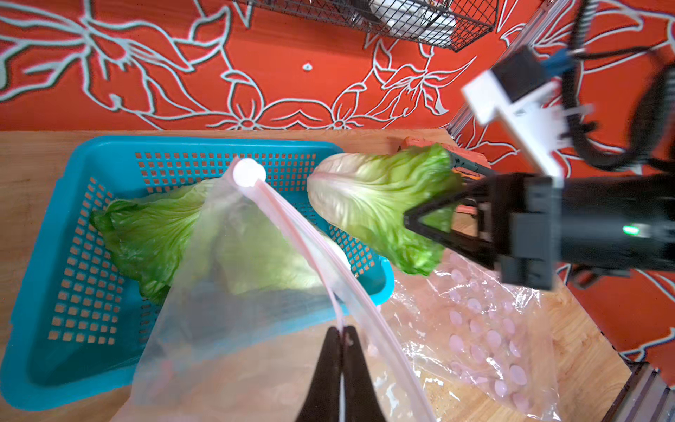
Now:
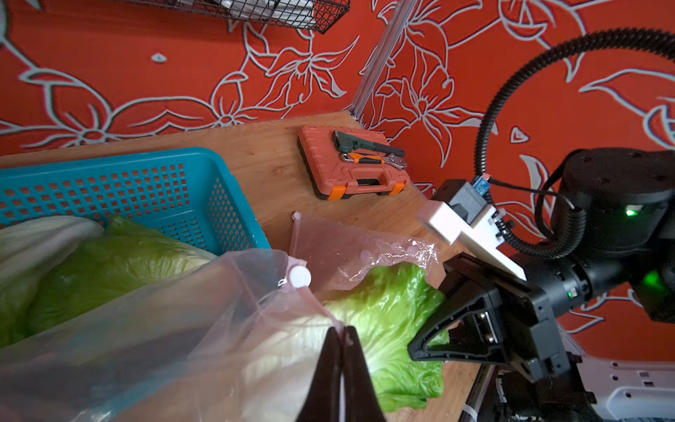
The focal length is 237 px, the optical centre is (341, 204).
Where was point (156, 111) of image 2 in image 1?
[292, 110]
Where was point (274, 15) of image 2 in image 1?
[424, 33]
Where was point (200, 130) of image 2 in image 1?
[318, 130]
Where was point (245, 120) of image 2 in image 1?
[353, 126]
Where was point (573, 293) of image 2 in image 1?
moved
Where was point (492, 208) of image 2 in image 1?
moved
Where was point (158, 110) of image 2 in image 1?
[294, 109]
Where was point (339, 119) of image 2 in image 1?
[436, 135]
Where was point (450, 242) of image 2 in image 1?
moved
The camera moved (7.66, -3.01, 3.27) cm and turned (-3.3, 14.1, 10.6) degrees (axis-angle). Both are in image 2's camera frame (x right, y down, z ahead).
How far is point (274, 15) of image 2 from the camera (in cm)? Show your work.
Match in image 1: (424, 33)
Lens distortion: small, but non-square pixels can throw off triangulation
Depth ≈ 31.9 cm
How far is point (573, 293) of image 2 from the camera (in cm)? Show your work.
Match in image 1: it moved, so can't triangulate
Depth ≈ 19.2 cm
